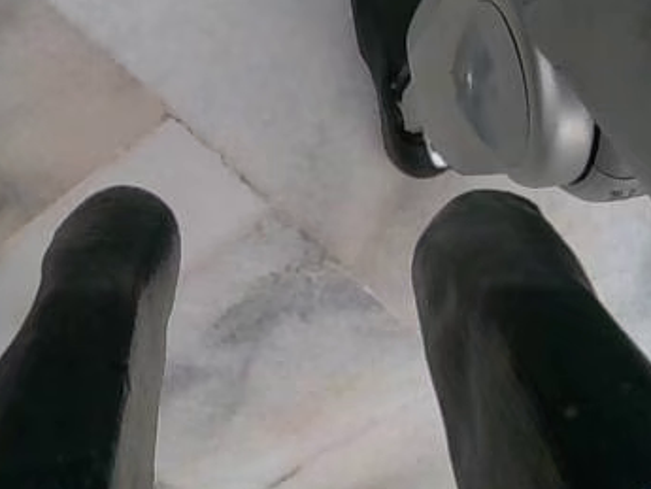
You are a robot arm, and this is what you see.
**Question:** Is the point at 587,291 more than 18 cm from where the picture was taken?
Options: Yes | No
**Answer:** No

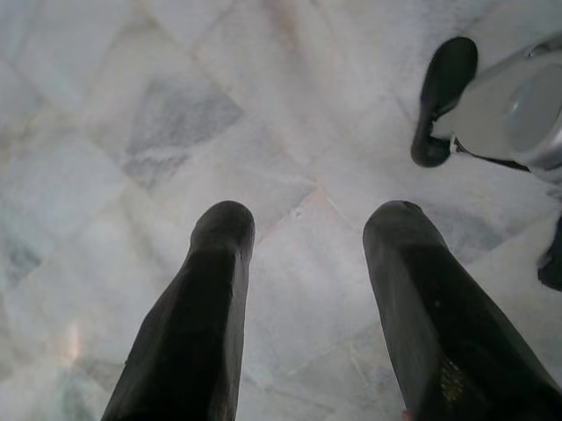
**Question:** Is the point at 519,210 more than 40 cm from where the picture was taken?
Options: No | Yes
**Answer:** Yes

